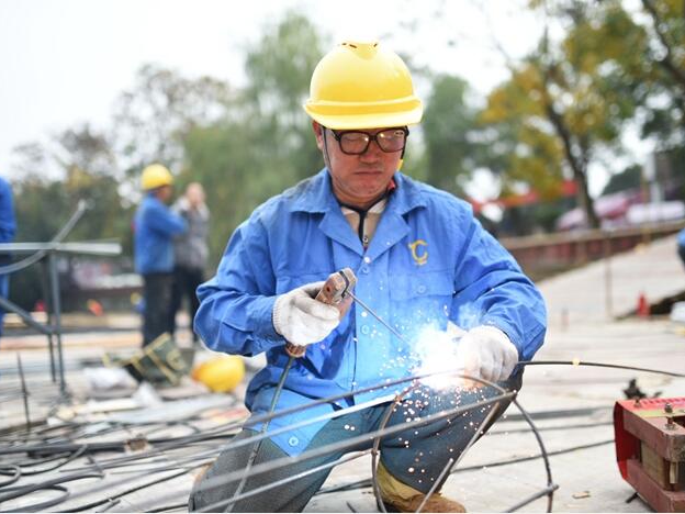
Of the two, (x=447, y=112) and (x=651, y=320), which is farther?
(x=447, y=112)

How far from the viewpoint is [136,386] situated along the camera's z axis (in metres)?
5.82

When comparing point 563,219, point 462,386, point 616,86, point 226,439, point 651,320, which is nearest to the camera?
point 462,386

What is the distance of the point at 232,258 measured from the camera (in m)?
2.50

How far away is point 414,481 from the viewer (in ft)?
7.79

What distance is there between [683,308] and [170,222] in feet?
21.9

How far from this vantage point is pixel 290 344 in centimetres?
230

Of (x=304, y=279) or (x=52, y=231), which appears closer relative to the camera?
(x=304, y=279)

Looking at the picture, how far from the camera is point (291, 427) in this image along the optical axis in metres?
1.63

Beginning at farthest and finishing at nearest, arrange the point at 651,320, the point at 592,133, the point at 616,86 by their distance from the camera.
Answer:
the point at 592,133
the point at 616,86
the point at 651,320

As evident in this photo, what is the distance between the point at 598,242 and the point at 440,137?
2537cm

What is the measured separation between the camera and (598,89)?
71.6 feet

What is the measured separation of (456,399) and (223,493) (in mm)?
779

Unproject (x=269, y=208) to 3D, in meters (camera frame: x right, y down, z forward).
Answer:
(-0.25, -0.17, 2.55)

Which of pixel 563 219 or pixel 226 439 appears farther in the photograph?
pixel 563 219

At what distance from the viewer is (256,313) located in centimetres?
222

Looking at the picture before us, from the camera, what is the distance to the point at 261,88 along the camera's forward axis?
27.1 metres

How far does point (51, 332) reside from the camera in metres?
5.21

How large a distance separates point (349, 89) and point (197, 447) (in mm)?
2053

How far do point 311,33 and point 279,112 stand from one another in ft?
10.5

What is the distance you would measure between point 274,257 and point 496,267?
76 centimetres

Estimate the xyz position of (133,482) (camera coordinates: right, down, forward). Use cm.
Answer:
(-86, 92, 302)

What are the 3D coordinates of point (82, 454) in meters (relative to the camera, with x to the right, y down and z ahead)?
(-1.26, 0.95, 3.57)
